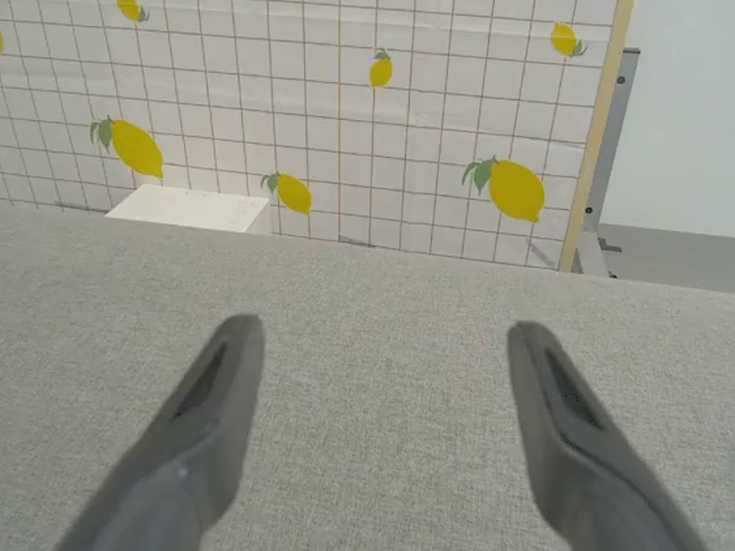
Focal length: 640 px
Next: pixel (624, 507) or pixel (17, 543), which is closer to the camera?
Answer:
pixel (624, 507)
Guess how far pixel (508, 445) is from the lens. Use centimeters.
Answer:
30.0 centimeters
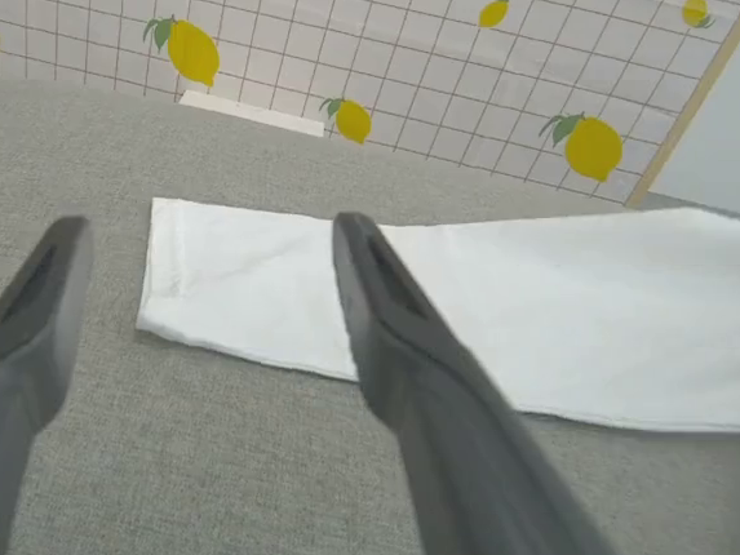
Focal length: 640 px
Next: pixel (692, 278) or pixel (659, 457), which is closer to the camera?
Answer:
pixel (659, 457)
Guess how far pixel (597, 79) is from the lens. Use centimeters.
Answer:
93.6 centimeters
